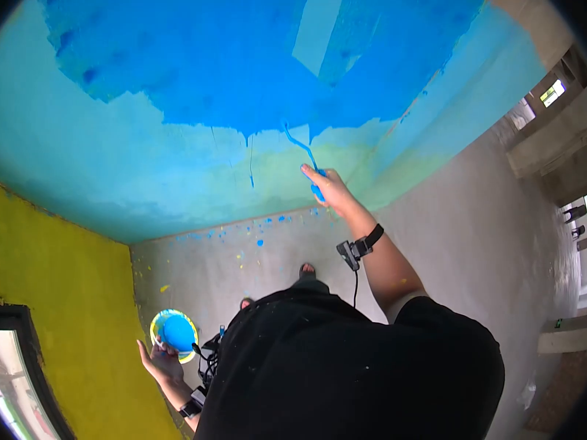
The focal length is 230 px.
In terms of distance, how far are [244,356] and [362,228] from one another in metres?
0.322

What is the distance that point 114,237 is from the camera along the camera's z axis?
3.895 ft

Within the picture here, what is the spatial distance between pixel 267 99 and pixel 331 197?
32.9 centimetres

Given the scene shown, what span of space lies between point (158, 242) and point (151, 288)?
1.168ft

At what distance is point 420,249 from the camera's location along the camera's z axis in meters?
1.755

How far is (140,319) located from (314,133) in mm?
1694

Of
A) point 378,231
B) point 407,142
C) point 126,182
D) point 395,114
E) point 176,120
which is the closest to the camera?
point 378,231

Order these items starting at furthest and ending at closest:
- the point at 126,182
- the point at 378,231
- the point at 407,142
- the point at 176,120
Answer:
the point at 407,142 → the point at 126,182 → the point at 176,120 → the point at 378,231

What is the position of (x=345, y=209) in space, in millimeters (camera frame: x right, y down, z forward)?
(106, -21, 453)

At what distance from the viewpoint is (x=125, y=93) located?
0.352 meters

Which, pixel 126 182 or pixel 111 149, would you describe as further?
pixel 126 182

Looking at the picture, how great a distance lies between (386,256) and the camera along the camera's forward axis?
1.359 ft

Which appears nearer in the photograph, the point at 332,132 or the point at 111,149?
the point at 111,149

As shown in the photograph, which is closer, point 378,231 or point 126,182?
point 378,231

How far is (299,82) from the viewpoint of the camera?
0.509 m

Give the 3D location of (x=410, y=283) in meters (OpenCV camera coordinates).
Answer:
(0.224, 0.121, 0.378)

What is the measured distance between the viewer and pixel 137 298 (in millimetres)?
1312

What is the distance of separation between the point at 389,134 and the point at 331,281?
3.788 ft

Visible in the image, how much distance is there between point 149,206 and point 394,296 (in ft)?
3.417

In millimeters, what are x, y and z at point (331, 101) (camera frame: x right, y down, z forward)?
(119, -362, 613)

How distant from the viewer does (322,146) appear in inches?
34.73

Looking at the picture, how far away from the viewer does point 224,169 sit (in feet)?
2.763

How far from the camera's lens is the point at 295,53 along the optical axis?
0.414 metres
